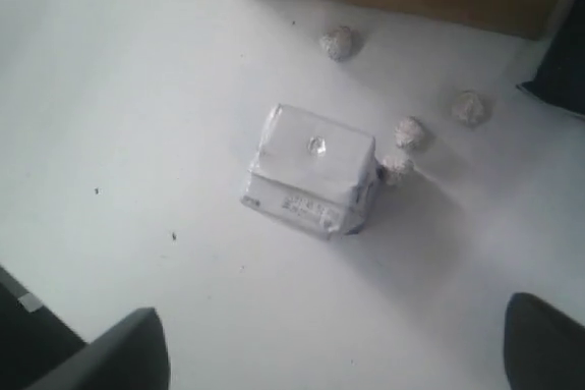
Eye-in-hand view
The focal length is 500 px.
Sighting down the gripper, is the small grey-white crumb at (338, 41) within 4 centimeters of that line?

no

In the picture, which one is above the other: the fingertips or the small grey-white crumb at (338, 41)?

the small grey-white crumb at (338, 41)

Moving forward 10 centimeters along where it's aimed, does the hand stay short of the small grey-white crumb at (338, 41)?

yes

